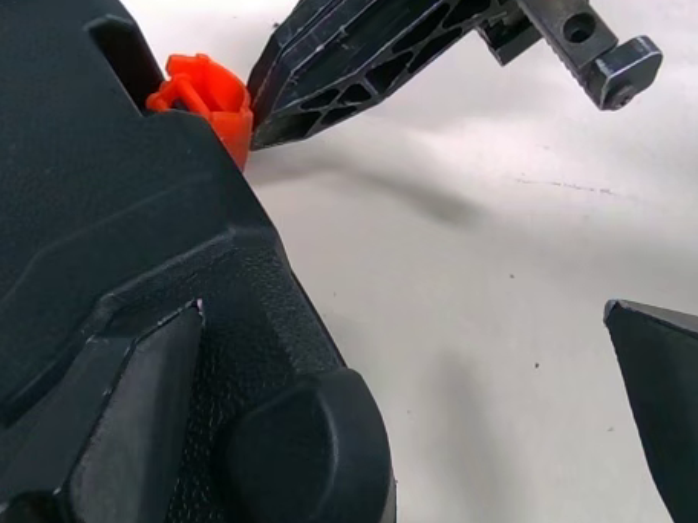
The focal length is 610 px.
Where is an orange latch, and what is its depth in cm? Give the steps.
Position in the image: (199, 86)
Edge pixels: (168, 76), (251, 130)
Size in pixels = sqrt((251 - 168)**2 + (130 - 76)**2) = 99 px
True size ~ 2.5 cm
Depth = focal length * true size / size in pixels = 610 * 2.5 / 99 = 15.4 cm
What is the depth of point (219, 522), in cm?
9.0
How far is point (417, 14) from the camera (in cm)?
13.6
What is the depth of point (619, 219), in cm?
18.4
